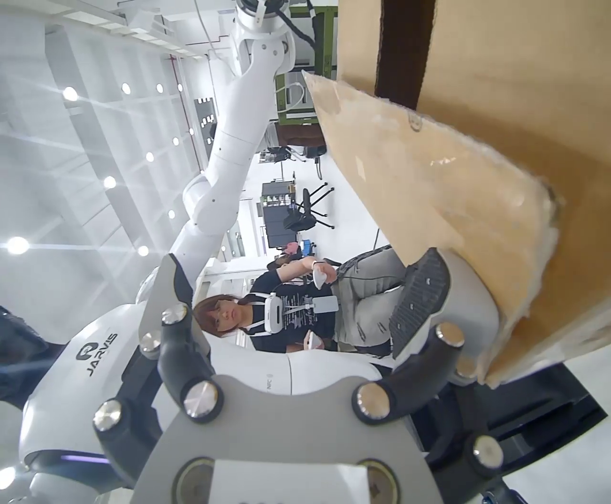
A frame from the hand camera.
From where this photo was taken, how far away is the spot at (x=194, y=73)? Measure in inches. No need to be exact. about 232 in
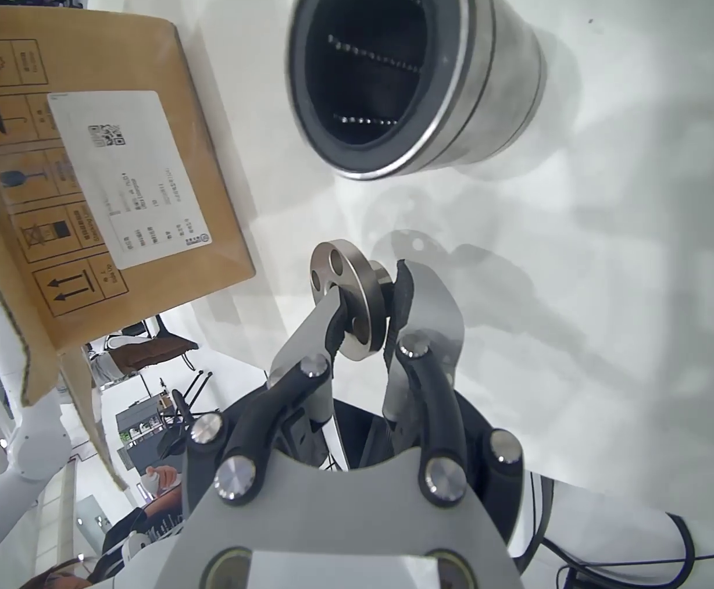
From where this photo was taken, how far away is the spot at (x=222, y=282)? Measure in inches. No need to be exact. about 10 in
